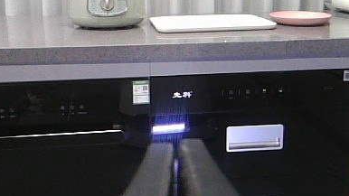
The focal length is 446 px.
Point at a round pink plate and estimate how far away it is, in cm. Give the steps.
Pixel: (299, 17)
Endpoints: (271, 19), (330, 19)
Apparent span = 330 - 271 = 59 px
Actual span ~ 18.1 cm
Depth = focal length * actual span / apparent span = 446 * 18.1 / 59 = 136.8 cm
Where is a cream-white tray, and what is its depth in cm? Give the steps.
Pixel: (213, 22)
Endpoints: (151, 25), (274, 22)
Apparent span = sqrt((274 - 151)**2 + (25 - 22)**2) = 123 px
Actual span ~ 39.2 cm
Depth = focal length * actual span / apparent span = 446 * 39.2 / 123 = 142.1 cm
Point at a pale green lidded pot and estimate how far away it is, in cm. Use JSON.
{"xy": [105, 4], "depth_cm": 132.2}
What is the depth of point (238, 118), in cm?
124.0
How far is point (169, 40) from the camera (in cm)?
121.6
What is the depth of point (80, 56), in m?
1.14
